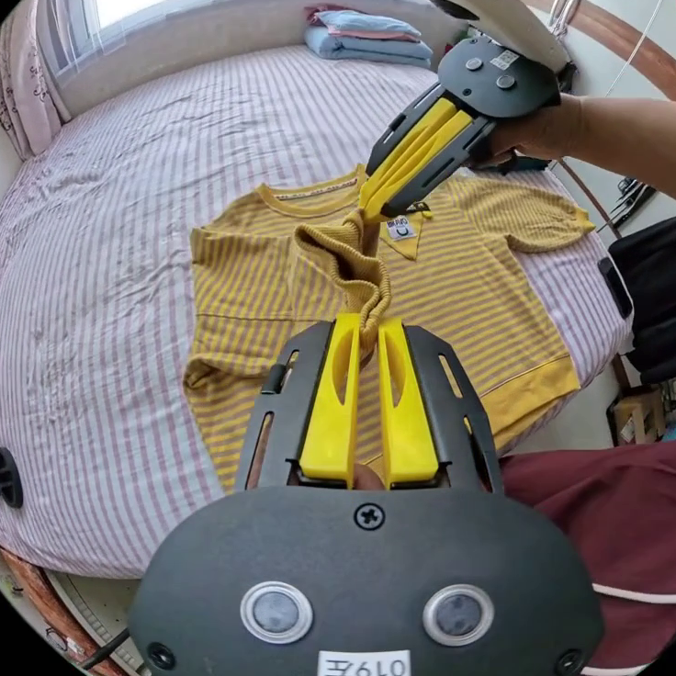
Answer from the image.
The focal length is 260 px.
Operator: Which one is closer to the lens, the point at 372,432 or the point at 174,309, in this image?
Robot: point at 372,432
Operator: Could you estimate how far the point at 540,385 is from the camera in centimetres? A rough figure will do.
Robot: 42
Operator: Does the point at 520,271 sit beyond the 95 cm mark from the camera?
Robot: No
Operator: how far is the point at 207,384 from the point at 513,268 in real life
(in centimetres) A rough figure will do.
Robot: 67
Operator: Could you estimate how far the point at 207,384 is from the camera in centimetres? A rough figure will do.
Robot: 42
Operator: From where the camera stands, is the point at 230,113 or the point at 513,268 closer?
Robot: point at 513,268
